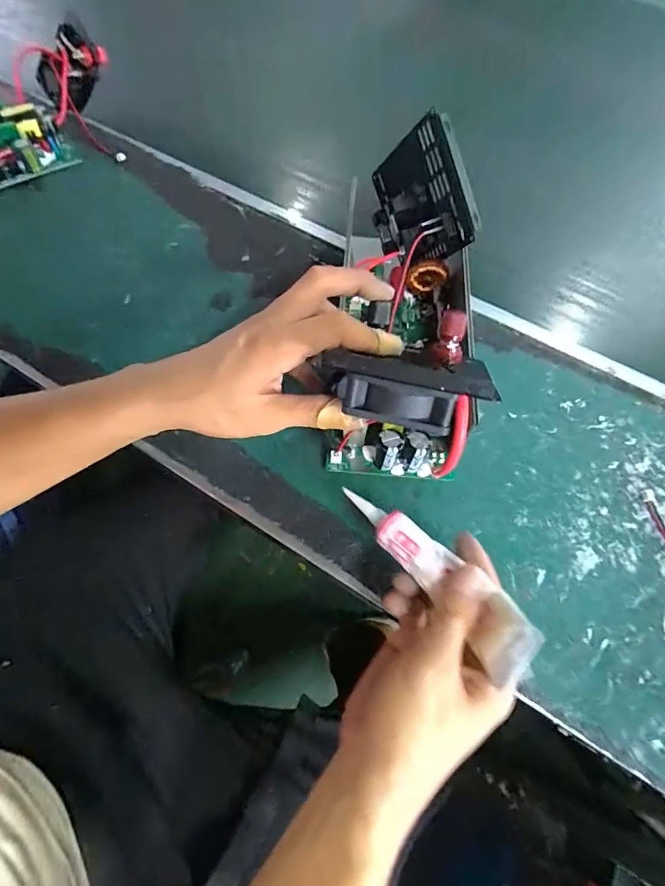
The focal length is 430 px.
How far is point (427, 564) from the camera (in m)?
0.24
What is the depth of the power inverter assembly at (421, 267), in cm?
31.4
